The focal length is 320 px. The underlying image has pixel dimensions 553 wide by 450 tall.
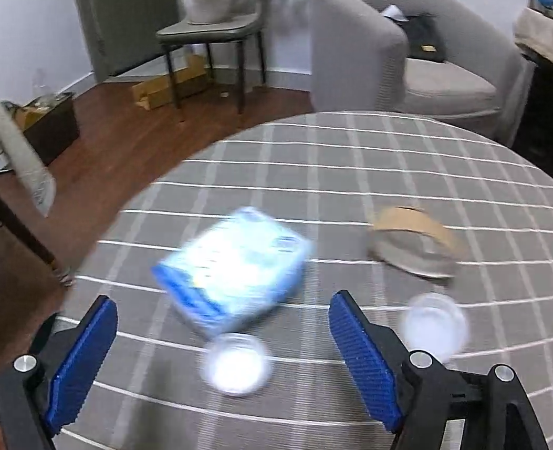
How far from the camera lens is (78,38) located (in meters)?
1.617

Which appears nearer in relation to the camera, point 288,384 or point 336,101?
point 288,384

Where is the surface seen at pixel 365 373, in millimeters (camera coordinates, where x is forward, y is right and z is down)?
(85, 27, 43)

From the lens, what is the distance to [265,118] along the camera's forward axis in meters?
1.377

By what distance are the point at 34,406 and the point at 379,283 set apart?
0.178 meters

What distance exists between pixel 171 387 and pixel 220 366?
27 mm

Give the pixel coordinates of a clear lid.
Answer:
[237, 364]

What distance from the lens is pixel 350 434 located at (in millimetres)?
125

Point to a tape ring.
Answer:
[415, 241]

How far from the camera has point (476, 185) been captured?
0.250 meters

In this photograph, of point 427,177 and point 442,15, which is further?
point 442,15

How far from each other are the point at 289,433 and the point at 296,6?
1627 mm

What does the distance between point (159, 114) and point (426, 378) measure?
1.620 meters

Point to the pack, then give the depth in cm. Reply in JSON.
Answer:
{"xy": [237, 269], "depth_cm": 17.2}

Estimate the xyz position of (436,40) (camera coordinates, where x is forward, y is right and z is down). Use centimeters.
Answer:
(101.0, 66.6, -70.0)

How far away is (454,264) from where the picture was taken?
0.184 m

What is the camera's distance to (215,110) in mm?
1446

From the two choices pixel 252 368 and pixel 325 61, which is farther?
pixel 325 61

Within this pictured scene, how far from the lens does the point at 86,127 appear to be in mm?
1421

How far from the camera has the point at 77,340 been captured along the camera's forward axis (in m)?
0.075
